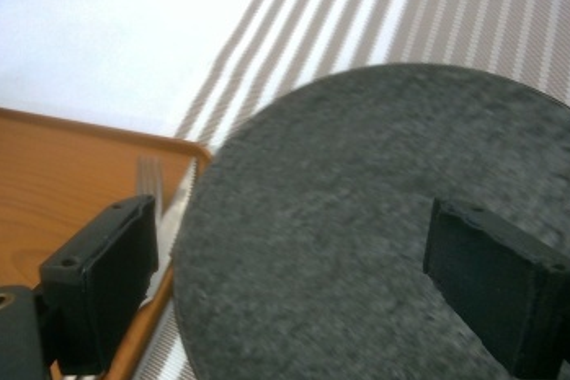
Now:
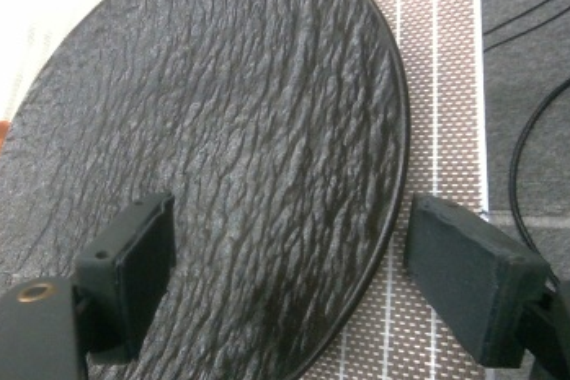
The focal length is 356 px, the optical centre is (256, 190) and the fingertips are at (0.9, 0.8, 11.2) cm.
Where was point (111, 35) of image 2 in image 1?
[332, 105]
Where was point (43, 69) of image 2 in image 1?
[258, 114]
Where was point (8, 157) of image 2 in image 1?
[209, 181]
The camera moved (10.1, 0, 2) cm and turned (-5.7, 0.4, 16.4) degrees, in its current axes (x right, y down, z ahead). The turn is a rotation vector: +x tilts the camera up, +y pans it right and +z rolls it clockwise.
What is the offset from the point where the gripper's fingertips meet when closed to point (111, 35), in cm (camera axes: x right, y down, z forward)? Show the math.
In image 1: (332, 105)
Lens distortion: small
Without the rotation = (332, 105) rotated by (5.7, -0.4, -16.4) degrees = (299, 49)
Parallax in x = 299 - 111 = 188 px
Pixels from centre = 299 - 256 = 43 px
Depth = (focal length × move right - pixels from centre × move ahead) / parallax = (356 × 10.1 - 43 × 2) / 188 = (3595.6 - 86) / 188 = 3509.6 / 188 = 18.7 cm
Right of the camera = (x - centre x) × depth / focal length = (111 - 256) × 18.7 / 356 = -7.6 cm
Down from the camera = (y - centre y) × depth / focal length = (35 - 190) × 18.7 / 356 = -8.1 cm
Offset = (right, down, depth) - fingertips = (-7.6, -8.1, 18.7) - (0.9, 0.8, 11.2) = (-8.5, -8.9, 7.5) cm
Between the fingers? no
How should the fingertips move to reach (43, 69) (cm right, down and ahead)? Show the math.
In image 1: (258, 114)
Lens distortion: small
Without the rotation = (258, 114) rotated by (5.7, -0.4, -16.4) degrees = (228, 79)
Parallax in x = 228 - 43 = 185 px
Pixels from centre = 228 - 256 = -28 px
Depth = (focal length × move right - pixels from centre × move ahead) / parallax = (356 × 10.1 - (-28) × 2) / 185 = (3595.6 - (-56)) / 185 = 3651.6 / 185 = 19.7 cm
Right of the camera ≈ -11.9 cm
Down from the camera ≈ -6.8 cm
Offset = (right, down, depth) - fingertips = (-11.9, -6.8, 19.7) - (0.9, 0.8, 11.2) = (-12.8, -7.6, 8.5) cm
Between the fingers? no
